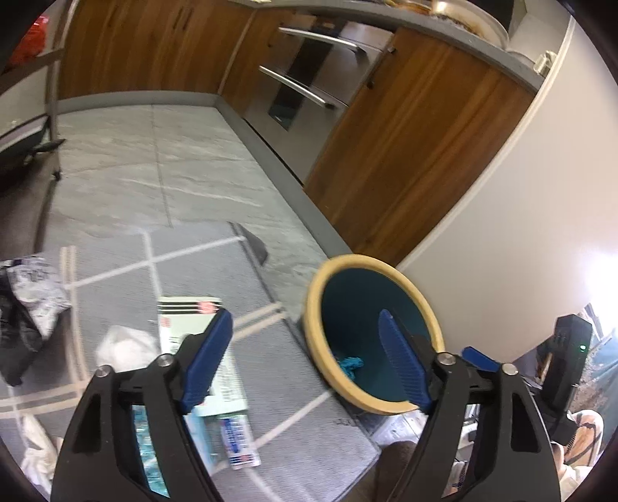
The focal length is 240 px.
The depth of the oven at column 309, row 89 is 26.8 inches.
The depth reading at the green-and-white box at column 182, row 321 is 8.3 inches.
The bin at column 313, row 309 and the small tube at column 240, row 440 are 6.8 inches apart.
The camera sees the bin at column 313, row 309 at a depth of 11.0 inches.
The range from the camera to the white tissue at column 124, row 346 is 6.1 inches.
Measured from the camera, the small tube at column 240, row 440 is 6.4 inches away.
